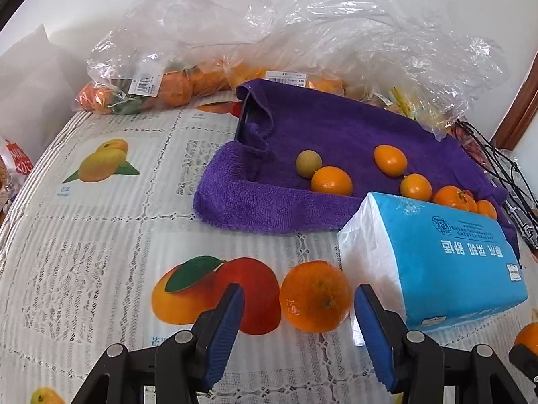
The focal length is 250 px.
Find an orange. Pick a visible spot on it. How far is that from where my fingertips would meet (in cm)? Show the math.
Where the fingertips would meet: pixel (299, 290), depth ≈ 13.1 cm
Orange: pixel (316, 295), depth ≈ 12.6 cm
Ahead = object depth − fingertip depth = 12.6 − 13.1 = -0.5 cm
Right of the fingertips ≈ 0.9 cm
Down from the fingertips ≈ 0.2 cm
Straight-line distance = √(ahead² + right² + down²) = √((-0.5)² + 0.9² + 0.2²) = 1.0 cm
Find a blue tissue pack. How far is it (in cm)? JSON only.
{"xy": [437, 265], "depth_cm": 12.1}
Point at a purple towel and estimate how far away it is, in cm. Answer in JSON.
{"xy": [249, 187], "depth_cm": 15.1}
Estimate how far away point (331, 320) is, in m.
0.128
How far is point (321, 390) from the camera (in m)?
0.120
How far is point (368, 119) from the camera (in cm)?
32.1
